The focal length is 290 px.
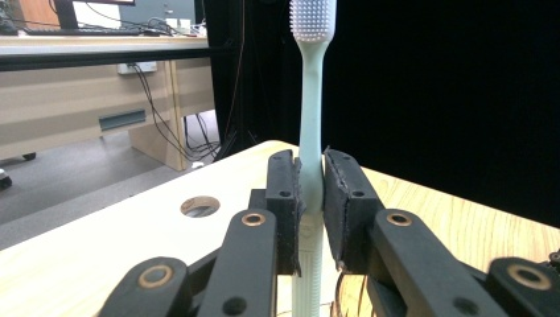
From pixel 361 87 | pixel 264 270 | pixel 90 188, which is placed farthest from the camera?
pixel 90 188

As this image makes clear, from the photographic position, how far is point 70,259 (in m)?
0.274

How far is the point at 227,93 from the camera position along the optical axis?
4.560ft

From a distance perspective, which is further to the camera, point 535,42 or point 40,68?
point 40,68

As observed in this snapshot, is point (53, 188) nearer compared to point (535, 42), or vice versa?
point (535, 42)

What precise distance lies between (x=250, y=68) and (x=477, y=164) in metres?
0.951

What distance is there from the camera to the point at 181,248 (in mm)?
293

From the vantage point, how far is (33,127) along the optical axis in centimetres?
106.4

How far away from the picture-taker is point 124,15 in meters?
1.576

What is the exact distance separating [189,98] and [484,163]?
134.6 centimetres

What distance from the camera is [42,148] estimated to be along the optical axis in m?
1.106

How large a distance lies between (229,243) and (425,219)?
354mm

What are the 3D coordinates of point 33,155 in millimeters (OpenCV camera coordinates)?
(-1473, -21, 1697)

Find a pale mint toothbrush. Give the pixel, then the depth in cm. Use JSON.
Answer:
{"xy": [311, 126], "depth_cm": 10.4}

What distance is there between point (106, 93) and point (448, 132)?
1.298 m

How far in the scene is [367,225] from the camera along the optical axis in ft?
0.256

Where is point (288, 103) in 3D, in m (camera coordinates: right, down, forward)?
(0.036, -0.241, 1.258)

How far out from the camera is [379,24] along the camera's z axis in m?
0.805
